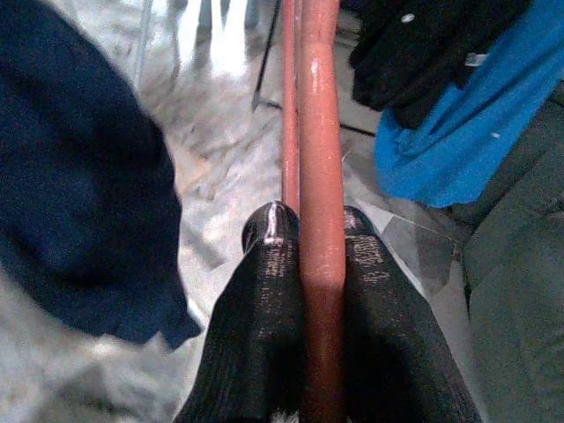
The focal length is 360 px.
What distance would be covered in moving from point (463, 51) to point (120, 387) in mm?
941

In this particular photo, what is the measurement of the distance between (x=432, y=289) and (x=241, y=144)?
28.86 inches

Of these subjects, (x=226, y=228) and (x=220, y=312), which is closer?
(x=220, y=312)

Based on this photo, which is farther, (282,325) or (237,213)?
(237,213)

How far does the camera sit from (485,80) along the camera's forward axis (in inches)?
29.41

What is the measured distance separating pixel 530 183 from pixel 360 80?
1.569 feet

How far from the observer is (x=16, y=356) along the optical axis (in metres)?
0.710

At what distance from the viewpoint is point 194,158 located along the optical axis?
1110mm

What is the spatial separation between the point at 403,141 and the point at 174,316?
0.761m

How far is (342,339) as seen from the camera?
65mm

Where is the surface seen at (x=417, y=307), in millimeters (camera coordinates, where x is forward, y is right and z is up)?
(61, 23, -17)

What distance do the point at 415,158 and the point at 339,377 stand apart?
3.026ft

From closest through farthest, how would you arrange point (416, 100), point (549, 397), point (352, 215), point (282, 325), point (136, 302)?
1. point (282, 325)
2. point (352, 215)
3. point (136, 302)
4. point (549, 397)
5. point (416, 100)

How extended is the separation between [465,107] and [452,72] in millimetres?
102

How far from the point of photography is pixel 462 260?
3.522ft

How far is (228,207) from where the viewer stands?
102.3 centimetres

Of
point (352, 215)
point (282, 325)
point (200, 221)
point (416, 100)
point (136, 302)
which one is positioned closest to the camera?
point (282, 325)

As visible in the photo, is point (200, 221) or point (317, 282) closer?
point (317, 282)

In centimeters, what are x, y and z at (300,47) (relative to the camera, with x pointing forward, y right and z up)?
(8.1, 0.4, 3.6)

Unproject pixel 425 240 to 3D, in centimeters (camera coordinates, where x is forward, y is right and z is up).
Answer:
(109.9, 44.1, -10.2)

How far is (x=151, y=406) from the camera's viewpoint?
0.709 metres

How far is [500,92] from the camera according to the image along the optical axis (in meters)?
0.739

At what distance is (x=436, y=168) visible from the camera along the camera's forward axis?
0.884 meters
